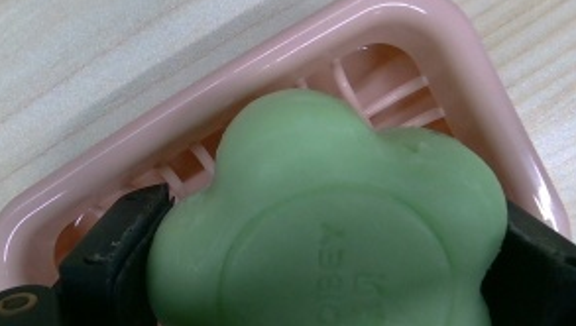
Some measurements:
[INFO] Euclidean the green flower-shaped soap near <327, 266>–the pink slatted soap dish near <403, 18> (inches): 2.3
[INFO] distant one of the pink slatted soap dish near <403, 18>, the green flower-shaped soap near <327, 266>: pink slatted soap dish
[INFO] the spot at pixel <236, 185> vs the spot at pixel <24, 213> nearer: spot at pixel <236, 185>
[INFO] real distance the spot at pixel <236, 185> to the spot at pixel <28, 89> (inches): 3.4
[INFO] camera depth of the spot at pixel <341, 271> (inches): 2.6
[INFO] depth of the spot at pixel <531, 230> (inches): 3.0
